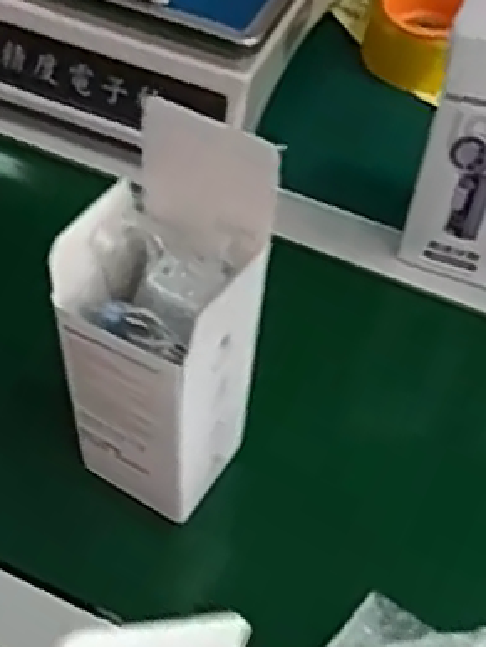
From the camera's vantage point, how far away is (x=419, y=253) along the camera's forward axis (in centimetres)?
70.0

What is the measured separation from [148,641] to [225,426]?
10.01 inches

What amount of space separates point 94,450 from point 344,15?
472mm

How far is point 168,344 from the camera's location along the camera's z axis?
1.620ft

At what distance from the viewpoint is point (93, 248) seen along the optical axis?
0.489 meters

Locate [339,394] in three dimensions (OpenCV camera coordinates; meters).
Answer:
(0.076, 0.057, 0.800)

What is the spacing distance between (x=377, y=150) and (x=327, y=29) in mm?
121

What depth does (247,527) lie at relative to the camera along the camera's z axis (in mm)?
802

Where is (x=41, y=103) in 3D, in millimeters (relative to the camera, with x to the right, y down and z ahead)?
(-153, -166, 756)

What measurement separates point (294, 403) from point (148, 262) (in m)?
0.320

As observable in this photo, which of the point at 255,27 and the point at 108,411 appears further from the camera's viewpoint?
the point at 255,27

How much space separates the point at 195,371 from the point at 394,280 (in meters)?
0.291

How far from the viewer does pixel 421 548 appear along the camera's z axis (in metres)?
0.823

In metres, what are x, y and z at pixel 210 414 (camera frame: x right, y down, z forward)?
(-0.018, 0.049, 0.535)

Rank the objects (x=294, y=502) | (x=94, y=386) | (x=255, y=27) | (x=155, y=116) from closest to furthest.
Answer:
(x=155, y=116), (x=94, y=386), (x=255, y=27), (x=294, y=502)

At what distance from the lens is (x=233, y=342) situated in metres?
0.509

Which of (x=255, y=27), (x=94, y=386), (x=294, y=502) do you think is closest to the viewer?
(x=94, y=386)

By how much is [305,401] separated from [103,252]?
33.9cm

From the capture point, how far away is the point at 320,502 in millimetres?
816

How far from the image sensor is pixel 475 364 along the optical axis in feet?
2.597

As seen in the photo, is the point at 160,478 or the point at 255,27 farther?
the point at 255,27

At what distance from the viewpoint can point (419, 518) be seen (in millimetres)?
820

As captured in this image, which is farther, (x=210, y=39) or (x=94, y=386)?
(x=210, y=39)
